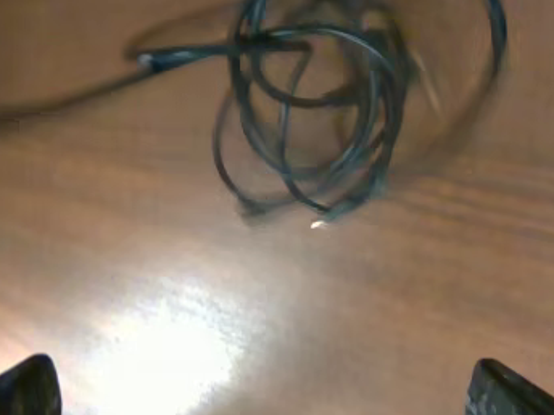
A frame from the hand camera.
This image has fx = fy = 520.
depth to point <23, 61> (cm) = 58.3
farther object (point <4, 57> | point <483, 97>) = point <4, 57>
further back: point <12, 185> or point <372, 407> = point <12, 185>
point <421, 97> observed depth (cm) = 33.4
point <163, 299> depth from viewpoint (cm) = 48.4
